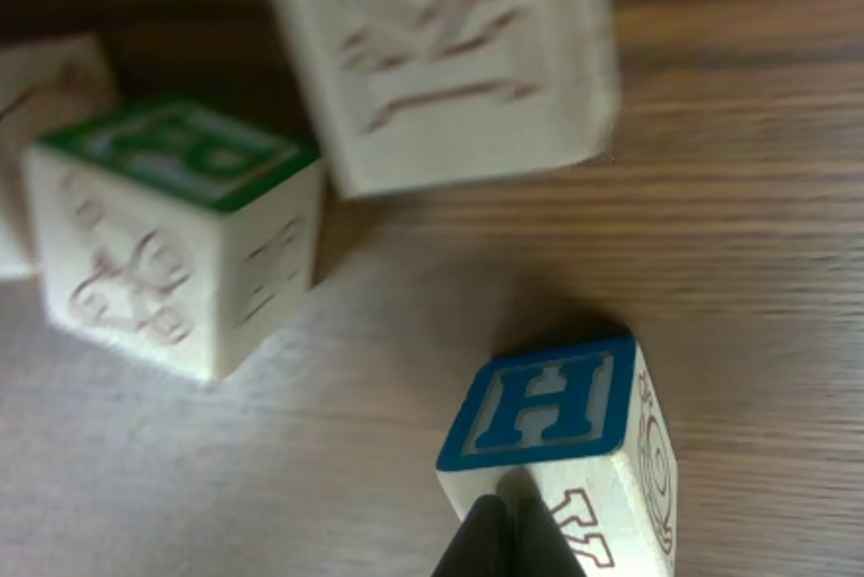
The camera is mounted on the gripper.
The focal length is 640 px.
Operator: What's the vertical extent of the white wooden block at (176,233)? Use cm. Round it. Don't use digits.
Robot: Three centimetres.
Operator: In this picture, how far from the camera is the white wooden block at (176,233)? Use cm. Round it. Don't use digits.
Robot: Eight centimetres.
